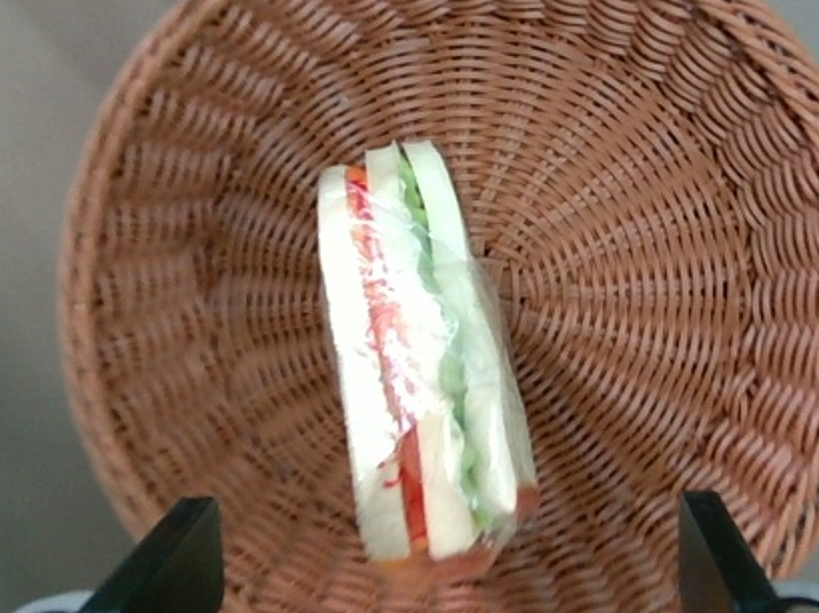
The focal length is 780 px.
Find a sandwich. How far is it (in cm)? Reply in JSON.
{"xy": [419, 353], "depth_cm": 23.3}
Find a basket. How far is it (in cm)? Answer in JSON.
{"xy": [657, 129], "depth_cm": 30.6}
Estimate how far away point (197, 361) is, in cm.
31.5
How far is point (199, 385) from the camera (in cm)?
31.3
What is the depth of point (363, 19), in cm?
30.4
